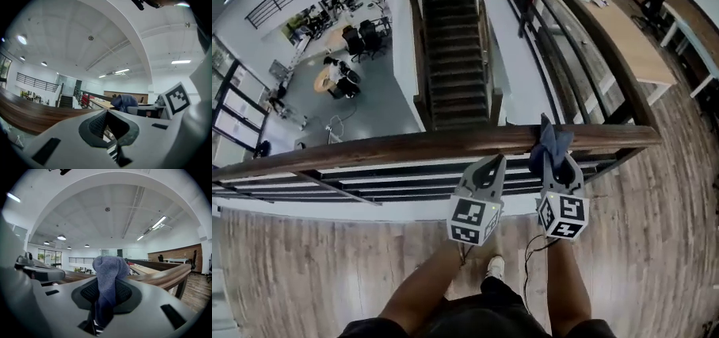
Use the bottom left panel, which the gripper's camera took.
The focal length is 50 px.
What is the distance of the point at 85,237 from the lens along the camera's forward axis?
6.068 meters

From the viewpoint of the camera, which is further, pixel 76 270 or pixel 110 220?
pixel 76 270

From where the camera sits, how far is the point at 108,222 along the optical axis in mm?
3487

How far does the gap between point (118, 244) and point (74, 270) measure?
9271mm

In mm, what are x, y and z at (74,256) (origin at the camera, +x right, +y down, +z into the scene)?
(-5276, 652, 7273)

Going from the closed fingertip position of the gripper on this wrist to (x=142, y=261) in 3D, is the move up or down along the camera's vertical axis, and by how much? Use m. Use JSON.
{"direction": "down", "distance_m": 0.096}

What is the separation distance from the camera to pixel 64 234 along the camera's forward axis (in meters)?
4.475

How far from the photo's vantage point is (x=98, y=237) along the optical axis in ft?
21.522

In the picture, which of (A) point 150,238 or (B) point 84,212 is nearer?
(B) point 84,212

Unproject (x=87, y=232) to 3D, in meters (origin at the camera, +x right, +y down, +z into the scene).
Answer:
(-2.066, -2.099, 4.974)

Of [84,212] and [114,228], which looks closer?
[84,212]

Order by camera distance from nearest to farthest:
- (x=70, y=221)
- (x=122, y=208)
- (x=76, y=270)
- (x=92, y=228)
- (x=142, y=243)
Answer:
1. (x=122, y=208)
2. (x=70, y=221)
3. (x=92, y=228)
4. (x=142, y=243)
5. (x=76, y=270)

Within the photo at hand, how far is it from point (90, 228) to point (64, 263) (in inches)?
271.68

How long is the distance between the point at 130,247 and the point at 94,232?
15.553 feet

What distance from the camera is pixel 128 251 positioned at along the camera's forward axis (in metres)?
6.052

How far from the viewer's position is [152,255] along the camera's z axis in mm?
4252

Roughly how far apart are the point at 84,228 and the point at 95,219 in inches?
64.70

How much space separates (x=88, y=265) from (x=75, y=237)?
13.498ft

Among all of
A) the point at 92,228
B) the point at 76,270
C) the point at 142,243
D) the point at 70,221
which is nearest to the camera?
the point at 70,221

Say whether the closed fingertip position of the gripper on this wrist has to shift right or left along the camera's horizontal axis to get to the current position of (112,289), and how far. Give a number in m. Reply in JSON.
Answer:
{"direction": "right", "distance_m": 0.028}

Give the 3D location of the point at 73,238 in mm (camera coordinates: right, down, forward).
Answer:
(-4238, -1819, 5584)

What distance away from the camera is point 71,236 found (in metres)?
5.139

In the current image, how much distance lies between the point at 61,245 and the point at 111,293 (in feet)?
23.139

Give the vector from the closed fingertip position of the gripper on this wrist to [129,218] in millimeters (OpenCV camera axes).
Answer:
(1420, -2197, 2523)

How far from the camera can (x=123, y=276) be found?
151mm

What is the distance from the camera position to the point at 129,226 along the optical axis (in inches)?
139.49

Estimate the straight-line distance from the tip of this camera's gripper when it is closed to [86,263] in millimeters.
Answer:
7506
